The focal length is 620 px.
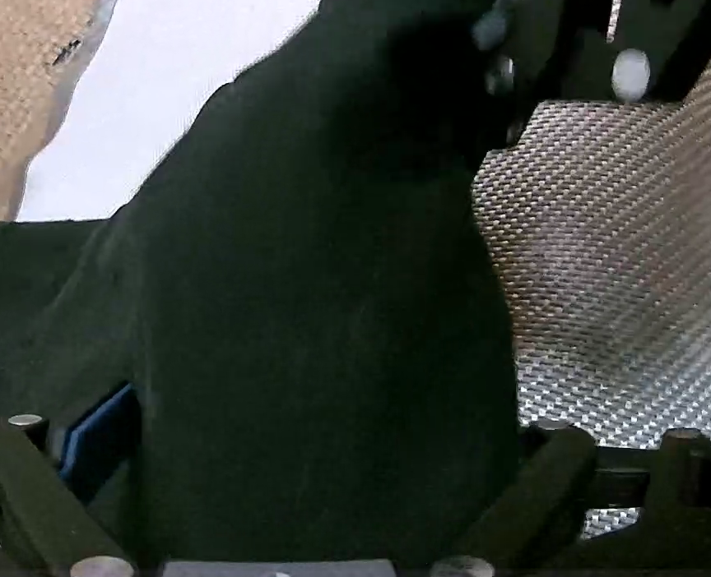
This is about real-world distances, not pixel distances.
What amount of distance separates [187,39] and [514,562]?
451 mm

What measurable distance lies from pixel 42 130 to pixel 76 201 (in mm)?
179

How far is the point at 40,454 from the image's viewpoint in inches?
3.30

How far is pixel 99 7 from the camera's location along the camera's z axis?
582mm

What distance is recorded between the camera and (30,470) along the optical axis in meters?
0.079

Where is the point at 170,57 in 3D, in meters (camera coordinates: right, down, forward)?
(-0.141, -0.179, 0.432)

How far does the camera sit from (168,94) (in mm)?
407

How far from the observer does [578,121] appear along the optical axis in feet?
0.662

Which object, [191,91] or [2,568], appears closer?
[2,568]

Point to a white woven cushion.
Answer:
(639, 255)

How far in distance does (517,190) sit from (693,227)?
6.3 cm

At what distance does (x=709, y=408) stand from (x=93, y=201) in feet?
1.298

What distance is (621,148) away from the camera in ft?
0.623

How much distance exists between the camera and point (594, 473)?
9.0 centimetres

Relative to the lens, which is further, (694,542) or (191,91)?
(191,91)

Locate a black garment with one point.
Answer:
[295,230]

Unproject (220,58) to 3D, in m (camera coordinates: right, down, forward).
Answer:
(-0.089, -0.155, 0.384)

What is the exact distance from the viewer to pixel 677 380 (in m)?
0.157

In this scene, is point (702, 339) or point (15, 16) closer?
point (702, 339)
